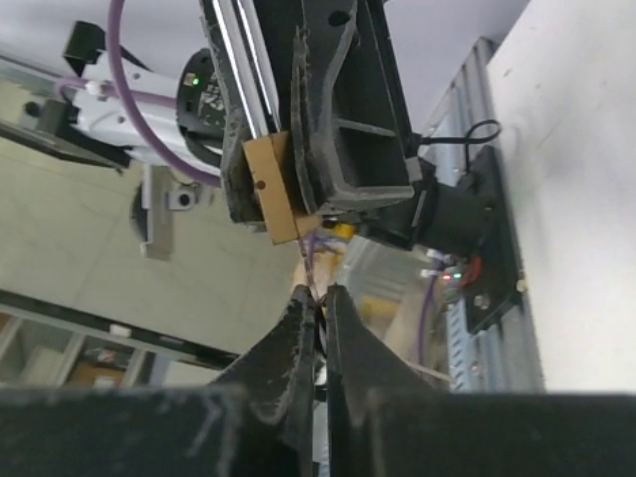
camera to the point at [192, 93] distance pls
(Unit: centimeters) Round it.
approx. 29 centimeters
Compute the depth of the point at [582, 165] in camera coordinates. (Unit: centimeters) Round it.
approx. 39 centimeters
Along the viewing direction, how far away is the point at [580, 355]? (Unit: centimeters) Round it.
approx. 33 centimeters
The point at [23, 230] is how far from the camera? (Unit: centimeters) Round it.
approx. 244 centimeters
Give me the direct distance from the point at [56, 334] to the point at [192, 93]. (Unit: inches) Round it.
approx. 98 inches
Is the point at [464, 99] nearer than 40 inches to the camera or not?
yes
